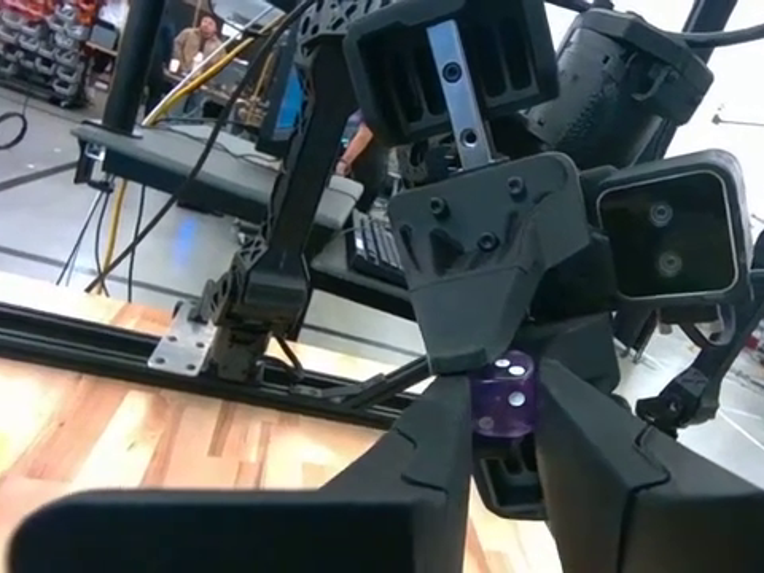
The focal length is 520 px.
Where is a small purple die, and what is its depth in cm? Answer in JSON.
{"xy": [503, 395], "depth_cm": 10.1}
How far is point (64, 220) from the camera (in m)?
2.96
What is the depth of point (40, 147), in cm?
399.5
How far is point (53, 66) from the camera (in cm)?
476.3
